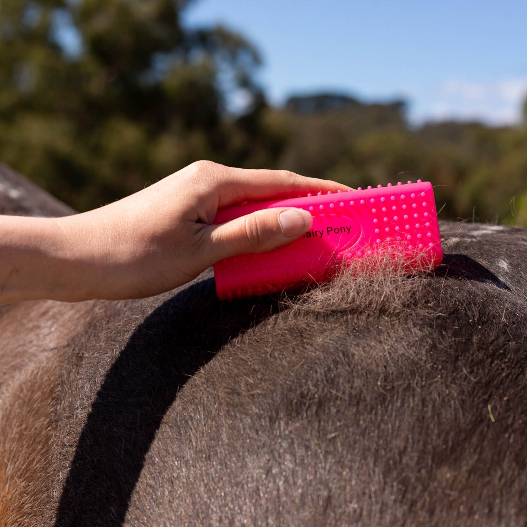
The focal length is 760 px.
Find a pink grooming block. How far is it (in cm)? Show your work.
Position in the image: (335, 237)
Edge pixels: (214, 272), (435, 211)
Size in the image = sqrt((435 - 214)**2 + (272 - 211)**2) = 229 px
Actual size ~ 13.3 cm
Distance = focal length * actual size / size in the image = 760 * 13.3 / 229 = 44.1 cm
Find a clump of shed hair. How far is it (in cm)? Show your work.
Position in the image: (369, 287)
Edge pixels: (284, 304), (432, 271)
Size in the image = sqrt((432 - 284)**2 + (304 - 271)**2) = 152 px
Actual size ~ 8.6 cm
Distance = focal length * actual size / size in the image = 760 * 8.6 / 152 = 43.0 cm
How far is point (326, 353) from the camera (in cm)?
40.5
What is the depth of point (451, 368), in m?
0.39
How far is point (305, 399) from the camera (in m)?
0.39
